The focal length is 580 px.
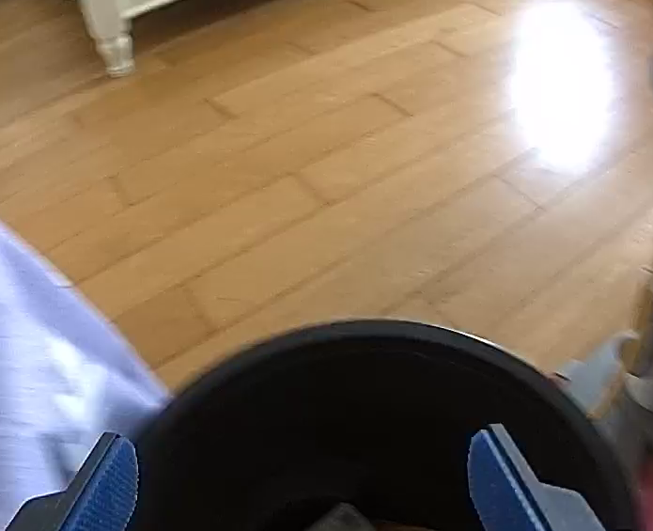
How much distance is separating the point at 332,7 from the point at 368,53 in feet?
1.074

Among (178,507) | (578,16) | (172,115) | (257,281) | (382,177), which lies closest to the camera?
(178,507)

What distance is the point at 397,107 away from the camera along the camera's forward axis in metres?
1.253

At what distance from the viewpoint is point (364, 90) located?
131.1 centimetres

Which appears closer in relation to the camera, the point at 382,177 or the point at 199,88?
the point at 382,177

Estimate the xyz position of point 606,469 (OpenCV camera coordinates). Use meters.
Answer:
(0.142, 0.101, 0.253)

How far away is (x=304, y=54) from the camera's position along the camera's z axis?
4.770 ft

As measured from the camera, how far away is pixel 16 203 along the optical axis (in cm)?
114.2

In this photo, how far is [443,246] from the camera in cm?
96.8

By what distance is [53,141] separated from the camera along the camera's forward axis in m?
1.289

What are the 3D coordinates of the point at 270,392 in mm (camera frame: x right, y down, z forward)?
(-32, 73, 325)

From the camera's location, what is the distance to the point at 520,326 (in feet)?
2.783

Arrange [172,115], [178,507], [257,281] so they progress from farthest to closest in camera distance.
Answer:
[172,115] → [257,281] → [178,507]

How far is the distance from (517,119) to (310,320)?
69.1 cm

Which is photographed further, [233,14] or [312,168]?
[233,14]

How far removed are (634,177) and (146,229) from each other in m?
0.985

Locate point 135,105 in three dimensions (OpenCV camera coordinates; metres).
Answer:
(-0.474, -0.405, 1.354)

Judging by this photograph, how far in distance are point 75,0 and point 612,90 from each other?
195.0 centimetres

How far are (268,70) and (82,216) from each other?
61.6cm

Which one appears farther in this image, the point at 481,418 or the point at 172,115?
the point at 172,115

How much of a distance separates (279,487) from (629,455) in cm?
42.9

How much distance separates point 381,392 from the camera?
341mm

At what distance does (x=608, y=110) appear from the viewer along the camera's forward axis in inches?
48.64
